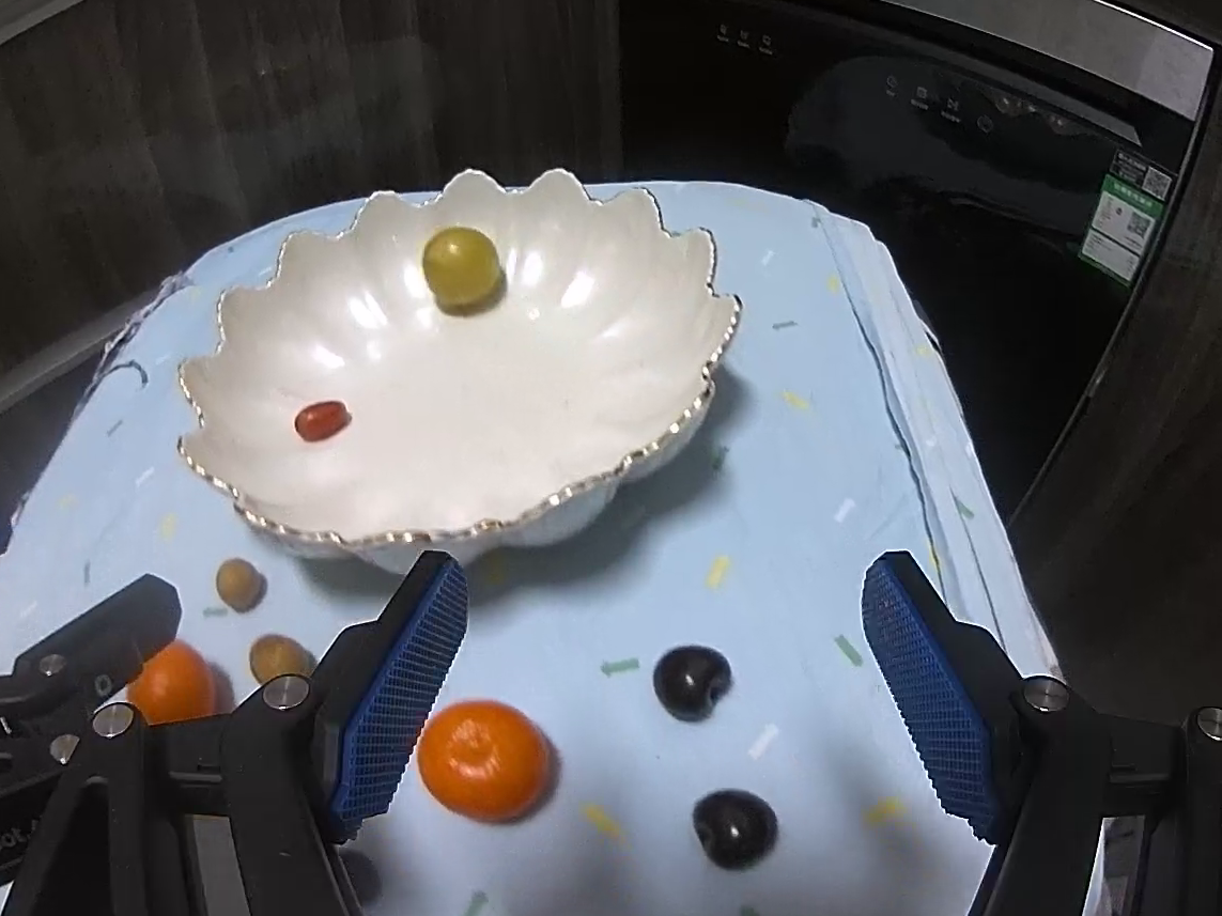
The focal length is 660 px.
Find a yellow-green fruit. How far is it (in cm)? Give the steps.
Location: (462, 266)
Edge pixels: (448, 228), (475, 307)
Apparent span = √((475 - 448)² + (307 - 228)²) = 83 px
Actual span ≈ 5.2 cm
Depth = focal length · actual span / apparent span = 660 · 5.2 / 83 = 41.3 cm
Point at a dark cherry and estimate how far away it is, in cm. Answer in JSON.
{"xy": [736, 826], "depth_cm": 17.3}
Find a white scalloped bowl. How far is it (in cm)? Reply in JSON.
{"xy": [504, 425], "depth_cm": 33.1}
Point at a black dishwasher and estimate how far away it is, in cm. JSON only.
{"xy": [1015, 184], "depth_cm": 40.1}
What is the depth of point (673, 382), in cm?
32.2
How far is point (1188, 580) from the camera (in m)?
0.377
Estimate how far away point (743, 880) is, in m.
0.173
